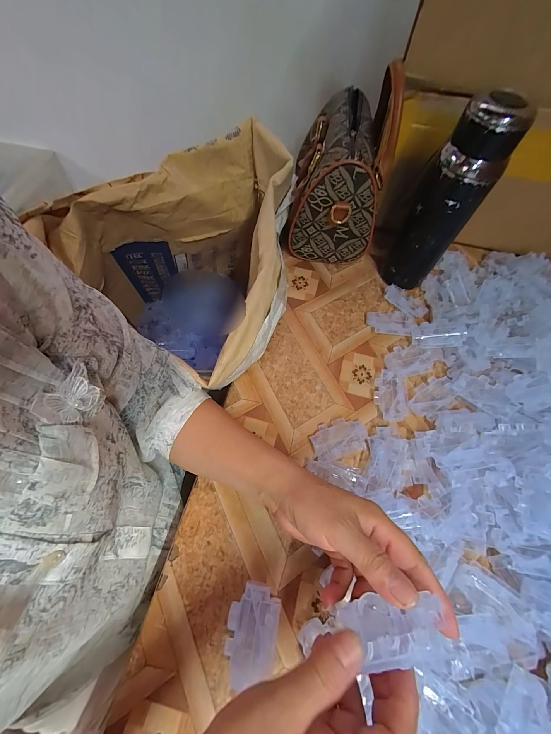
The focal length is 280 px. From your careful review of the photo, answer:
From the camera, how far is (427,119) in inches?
14.89

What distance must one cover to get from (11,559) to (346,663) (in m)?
0.21

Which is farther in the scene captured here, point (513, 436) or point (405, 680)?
point (513, 436)

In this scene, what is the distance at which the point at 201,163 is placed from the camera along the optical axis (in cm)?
54.3

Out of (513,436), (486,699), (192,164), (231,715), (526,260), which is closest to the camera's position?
(231,715)

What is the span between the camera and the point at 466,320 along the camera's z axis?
405 millimetres

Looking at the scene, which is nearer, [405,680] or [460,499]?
[405,680]

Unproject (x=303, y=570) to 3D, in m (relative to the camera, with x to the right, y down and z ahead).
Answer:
(0.028, 0.210, 0.288)

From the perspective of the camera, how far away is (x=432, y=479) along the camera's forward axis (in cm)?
32.8

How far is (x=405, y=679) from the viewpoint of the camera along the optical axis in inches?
6.94

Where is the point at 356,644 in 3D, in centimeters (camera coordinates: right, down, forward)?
(5.0, 17.1, 17.3)

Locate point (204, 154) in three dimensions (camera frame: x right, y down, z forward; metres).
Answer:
(-0.135, -0.407, 0.536)

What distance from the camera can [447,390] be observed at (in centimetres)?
37.6

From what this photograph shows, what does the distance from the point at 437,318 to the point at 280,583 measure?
0.40m

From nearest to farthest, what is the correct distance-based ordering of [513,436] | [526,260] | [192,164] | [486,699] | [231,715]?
[231,715] → [486,699] → [513,436] → [526,260] → [192,164]

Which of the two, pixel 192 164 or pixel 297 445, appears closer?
pixel 297 445

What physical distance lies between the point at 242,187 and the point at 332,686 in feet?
2.36

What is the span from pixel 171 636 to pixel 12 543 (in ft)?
0.59

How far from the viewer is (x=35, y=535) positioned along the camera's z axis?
0.18m

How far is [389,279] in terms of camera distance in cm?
45.8

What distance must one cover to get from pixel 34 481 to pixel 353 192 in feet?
1.45

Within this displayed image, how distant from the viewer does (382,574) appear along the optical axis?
0.18 meters

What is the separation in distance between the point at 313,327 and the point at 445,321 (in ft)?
0.64
